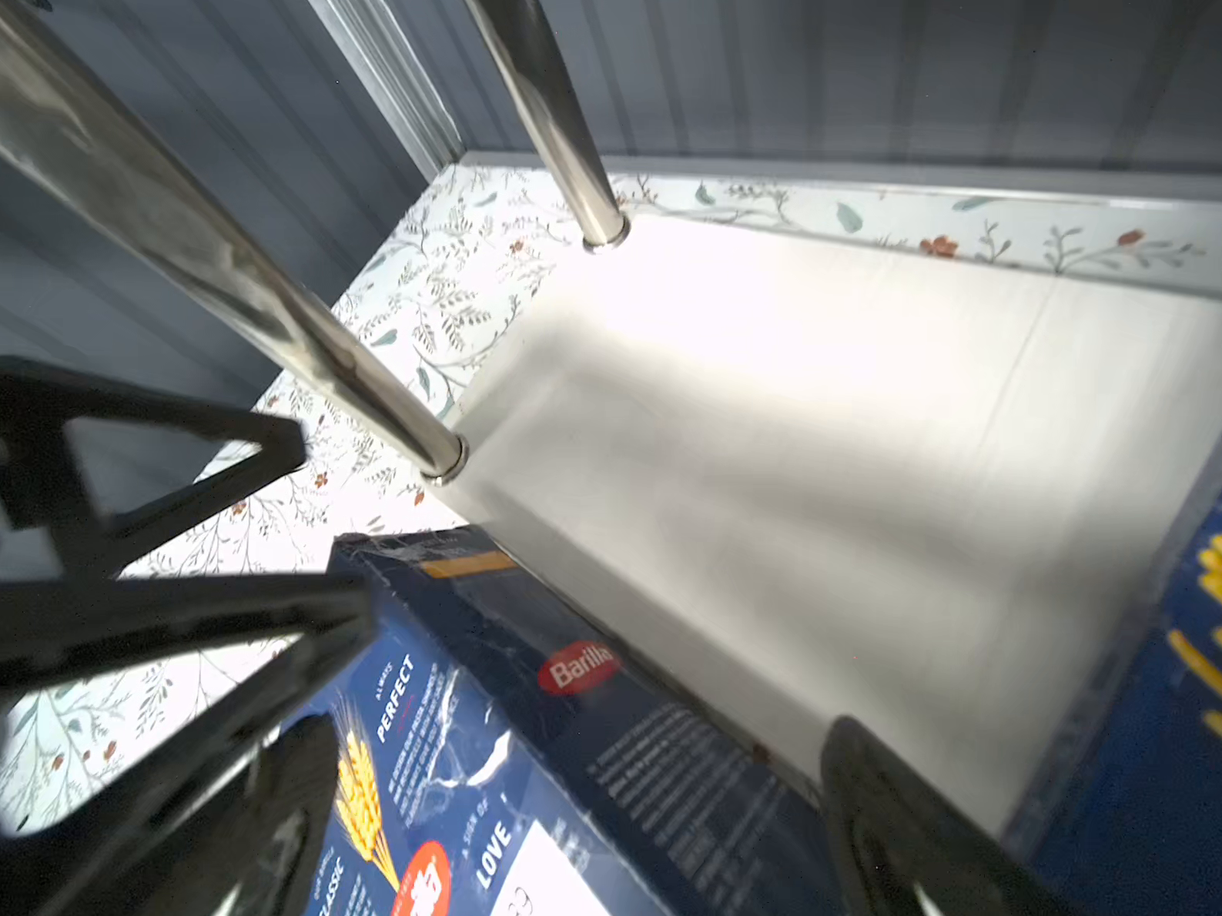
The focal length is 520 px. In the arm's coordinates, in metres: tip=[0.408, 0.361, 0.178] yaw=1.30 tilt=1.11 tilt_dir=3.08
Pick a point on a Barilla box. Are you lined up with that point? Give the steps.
Barilla box: pixel (540, 793)
Going straight down, the gripper lands at: (646, 769)
Offset right in the picture ≈ -0.019 m
Offset up in the picture ≈ -0.005 m
Picture right, in the arm's axes = (cos(yaw), sin(yaw)) = (cos(1.30), sin(1.30)) = (0.267, 0.964)
Picture up, in the arm's axes = (-sin(yaw), cos(yaw)) = (-0.964, 0.267)
Move = offset right × picture right + offset up × picture up = -0.019 × (0.267, 0.964) + (-0.005) × (-0.964, 0.267) = (0.000, -0.020) m
New position = tip + move = (0.408, 0.361) + (0.000, -0.020) = (0.408, 0.341) m
Length of the move = √(0.000² + (-0.020)²) = 0.02000 m
Lined up (within 0.02 m)? 0.02000 ≥ 0.02, so no
